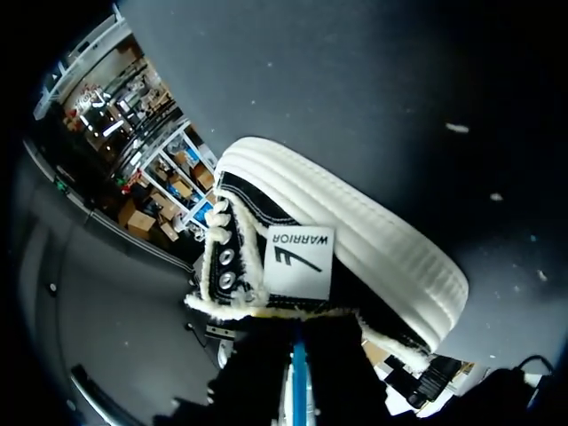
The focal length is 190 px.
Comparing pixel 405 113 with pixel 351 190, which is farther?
pixel 351 190

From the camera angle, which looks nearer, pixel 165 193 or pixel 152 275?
pixel 165 193

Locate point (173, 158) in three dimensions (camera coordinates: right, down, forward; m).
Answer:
(-1.674, -0.932, 2.014)

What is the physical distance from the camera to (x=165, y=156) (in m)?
1.87

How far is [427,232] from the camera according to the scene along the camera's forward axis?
7.0cm

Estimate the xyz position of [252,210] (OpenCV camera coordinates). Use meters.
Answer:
(-0.030, -0.011, 0.123)

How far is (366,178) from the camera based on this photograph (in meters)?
0.08

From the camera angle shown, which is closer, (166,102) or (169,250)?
(166,102)

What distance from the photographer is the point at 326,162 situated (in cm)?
9.7

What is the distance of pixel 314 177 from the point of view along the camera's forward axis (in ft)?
0.35

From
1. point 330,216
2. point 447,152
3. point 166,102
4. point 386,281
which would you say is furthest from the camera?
point 166,102

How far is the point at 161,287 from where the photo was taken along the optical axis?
305.2cm

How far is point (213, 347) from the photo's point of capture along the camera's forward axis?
3.28 m

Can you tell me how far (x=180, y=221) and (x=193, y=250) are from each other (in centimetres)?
130.4

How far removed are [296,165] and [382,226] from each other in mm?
63

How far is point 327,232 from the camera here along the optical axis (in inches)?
3.52

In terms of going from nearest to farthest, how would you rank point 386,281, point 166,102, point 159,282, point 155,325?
point 386,281 < point 166,102 < point 155,325 < point 159,282

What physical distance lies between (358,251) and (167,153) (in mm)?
2683

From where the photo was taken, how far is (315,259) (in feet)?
0.29

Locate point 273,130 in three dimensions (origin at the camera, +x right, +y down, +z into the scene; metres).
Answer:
(-0.015, -0.062, 0.109)

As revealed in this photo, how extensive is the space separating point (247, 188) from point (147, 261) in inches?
151.84

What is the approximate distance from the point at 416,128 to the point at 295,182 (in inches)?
2.98
